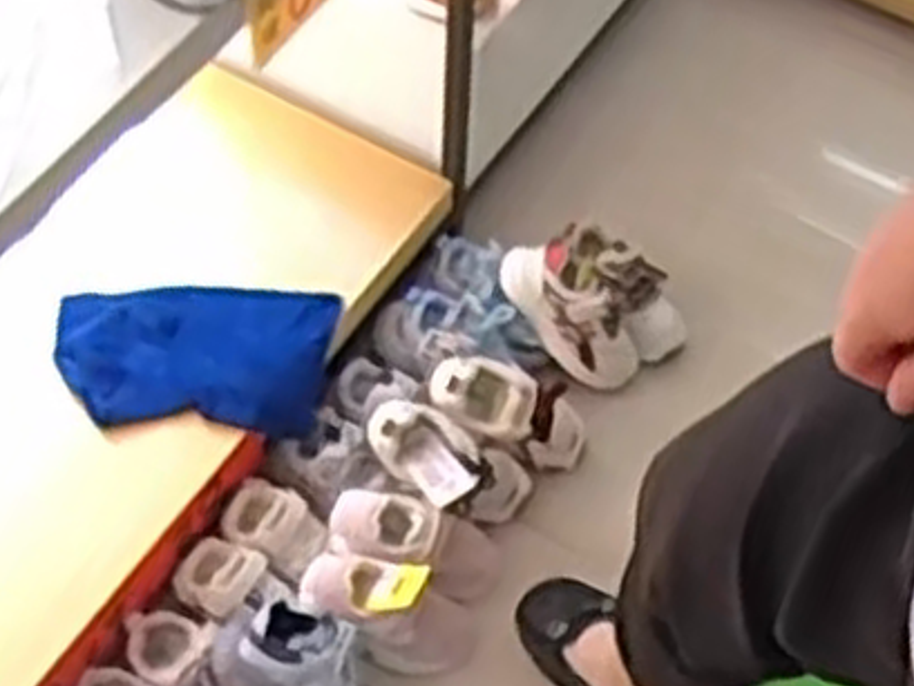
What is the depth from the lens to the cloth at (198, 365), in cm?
146.0
